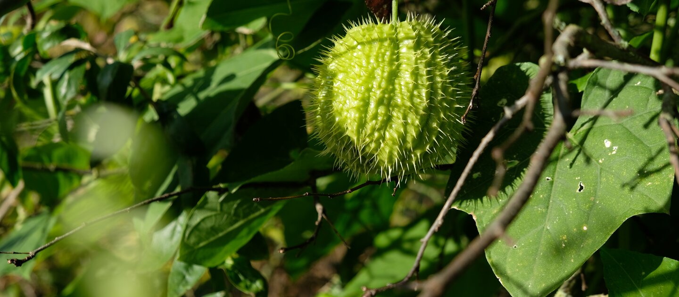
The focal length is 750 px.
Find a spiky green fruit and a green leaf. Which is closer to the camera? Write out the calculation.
Spiky green fruit: pixel (390, 98), depth ≈ 29.0 cm
Green leaf: pixel (222, 95), depth ≈ 41.6 cm
Compare the depths: 29.0 < 41.6
Answer: spiky green fruit
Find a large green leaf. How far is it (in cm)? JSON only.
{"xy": [225, 224], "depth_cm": 34.9}
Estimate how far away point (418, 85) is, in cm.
28.8
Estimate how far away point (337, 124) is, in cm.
29.7
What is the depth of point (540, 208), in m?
0.291
